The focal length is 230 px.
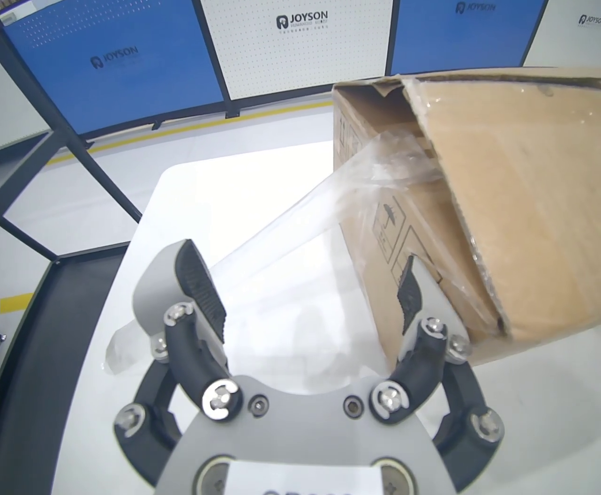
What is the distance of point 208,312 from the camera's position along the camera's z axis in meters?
0.097

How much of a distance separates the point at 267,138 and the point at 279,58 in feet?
2.423

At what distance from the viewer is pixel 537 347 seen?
200 mm

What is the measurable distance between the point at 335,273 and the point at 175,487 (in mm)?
244

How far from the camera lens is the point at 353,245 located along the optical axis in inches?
10.12

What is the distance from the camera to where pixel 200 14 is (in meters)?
1.567

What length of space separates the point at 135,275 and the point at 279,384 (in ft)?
0.814

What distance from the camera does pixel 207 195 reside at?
398mm

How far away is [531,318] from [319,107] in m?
2.435

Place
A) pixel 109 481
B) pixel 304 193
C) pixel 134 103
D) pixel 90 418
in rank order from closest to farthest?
1. pixel 109 481
2. pixel 90 418
3. pixel 304 193
4. pixel 134 103

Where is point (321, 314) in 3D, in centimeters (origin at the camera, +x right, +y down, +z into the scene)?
(2.4, 7.4, 24.9)

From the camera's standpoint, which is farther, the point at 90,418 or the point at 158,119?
the point at 158,119

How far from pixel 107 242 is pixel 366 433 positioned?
173.7 centimetres

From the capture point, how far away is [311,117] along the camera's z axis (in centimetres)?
198.8

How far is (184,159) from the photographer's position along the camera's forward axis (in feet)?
5.907

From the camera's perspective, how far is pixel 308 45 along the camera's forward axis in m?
1.852

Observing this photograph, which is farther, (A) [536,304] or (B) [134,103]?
(B) [134,103]

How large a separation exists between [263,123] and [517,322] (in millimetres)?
2300

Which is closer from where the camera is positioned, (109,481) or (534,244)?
(534,244)

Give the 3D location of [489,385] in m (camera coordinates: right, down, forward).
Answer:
(0.173, 0.127, 0.190)

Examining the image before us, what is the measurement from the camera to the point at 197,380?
0.209 feet

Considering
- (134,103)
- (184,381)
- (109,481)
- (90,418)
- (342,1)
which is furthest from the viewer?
(134,103)

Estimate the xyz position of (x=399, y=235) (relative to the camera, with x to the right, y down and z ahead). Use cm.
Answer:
(6.1, -0.7, 13.6)
